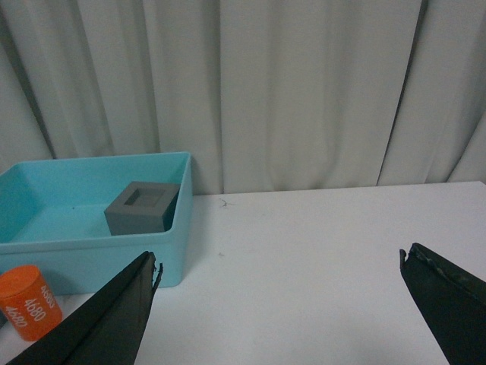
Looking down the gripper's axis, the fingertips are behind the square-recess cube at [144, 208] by 29.0 cm.
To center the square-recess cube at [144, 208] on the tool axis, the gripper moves 15.3 cm left and 18.0 cm down.
